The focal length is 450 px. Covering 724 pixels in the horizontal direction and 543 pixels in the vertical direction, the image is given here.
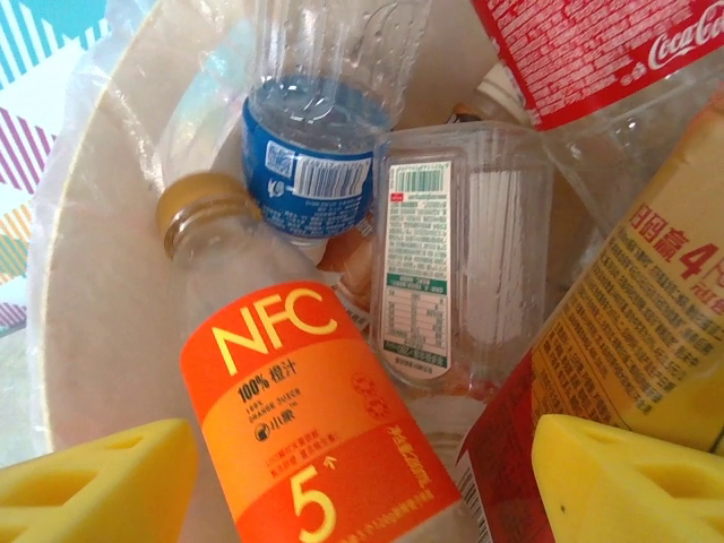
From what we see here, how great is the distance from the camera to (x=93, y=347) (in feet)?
0.531

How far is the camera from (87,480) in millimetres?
69

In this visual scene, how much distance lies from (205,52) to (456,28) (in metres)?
0.102

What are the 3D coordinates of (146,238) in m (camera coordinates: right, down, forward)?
(-0.088, -0.015, 0.185)

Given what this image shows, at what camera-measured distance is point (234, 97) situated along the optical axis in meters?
0.190

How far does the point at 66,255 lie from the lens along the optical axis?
160mm

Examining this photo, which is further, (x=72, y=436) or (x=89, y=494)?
(x=72, y=436)

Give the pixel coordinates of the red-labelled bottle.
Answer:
[588, 46]

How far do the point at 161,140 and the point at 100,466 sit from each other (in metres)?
0.145

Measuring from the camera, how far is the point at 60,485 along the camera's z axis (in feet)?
0.231

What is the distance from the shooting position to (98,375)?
16.0 cm

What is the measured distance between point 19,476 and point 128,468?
1.6 centimetres

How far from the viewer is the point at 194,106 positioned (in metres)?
0.183

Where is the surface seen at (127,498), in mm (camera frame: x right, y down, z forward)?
(-35, 34, 67)

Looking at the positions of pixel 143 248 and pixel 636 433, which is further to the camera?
pixel 143 248

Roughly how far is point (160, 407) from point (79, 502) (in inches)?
4.74

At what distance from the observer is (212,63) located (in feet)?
0.578

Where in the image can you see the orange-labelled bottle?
(307, 420)
